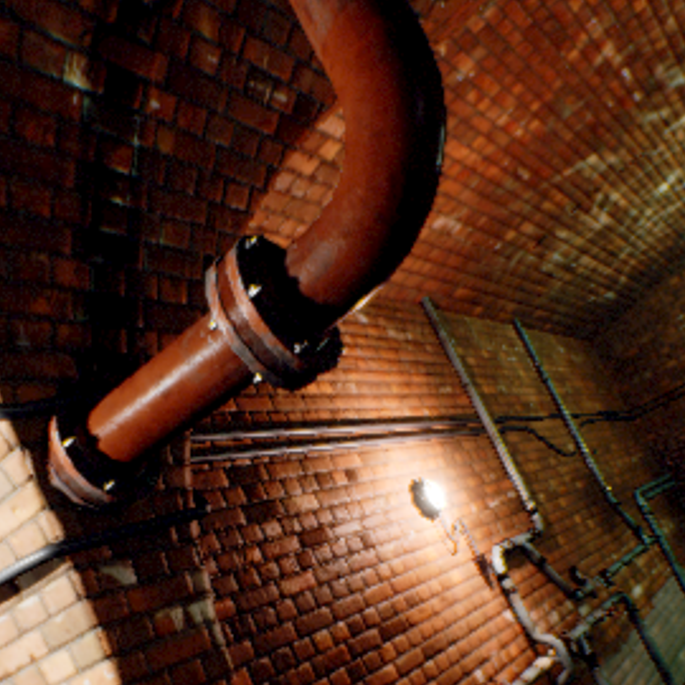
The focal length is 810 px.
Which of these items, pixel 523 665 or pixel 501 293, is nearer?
pixel 523 665

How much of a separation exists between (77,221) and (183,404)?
2.38ft

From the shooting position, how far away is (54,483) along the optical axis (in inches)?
87.9

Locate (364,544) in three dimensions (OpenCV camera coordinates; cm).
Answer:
(11, 106, 413)

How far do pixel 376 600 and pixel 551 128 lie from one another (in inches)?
133

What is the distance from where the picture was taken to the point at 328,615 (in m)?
3.53

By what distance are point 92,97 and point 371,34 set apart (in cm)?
98

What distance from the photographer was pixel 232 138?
3075 mm

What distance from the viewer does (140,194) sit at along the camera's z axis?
2.72 m

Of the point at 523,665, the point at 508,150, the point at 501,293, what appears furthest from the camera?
the point at 501,293

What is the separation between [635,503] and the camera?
9038 millimetres

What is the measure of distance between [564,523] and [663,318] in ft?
17.3

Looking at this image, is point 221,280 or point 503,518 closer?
point 221,280

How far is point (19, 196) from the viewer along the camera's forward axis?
2.30m

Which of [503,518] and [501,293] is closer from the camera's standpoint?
[503,518]

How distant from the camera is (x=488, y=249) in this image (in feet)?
22.5

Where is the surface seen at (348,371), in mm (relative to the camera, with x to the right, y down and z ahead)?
(18, 216, 5103)

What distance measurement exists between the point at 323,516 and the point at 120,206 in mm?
1937

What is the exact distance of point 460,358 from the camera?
274 inches

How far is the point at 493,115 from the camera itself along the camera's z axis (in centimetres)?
523

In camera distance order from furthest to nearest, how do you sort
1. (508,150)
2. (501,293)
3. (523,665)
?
(501,293), (508,150), (523,665)

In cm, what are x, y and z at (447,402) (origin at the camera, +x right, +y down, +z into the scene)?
(75, 49, 620)

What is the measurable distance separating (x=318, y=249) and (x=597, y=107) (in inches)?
177
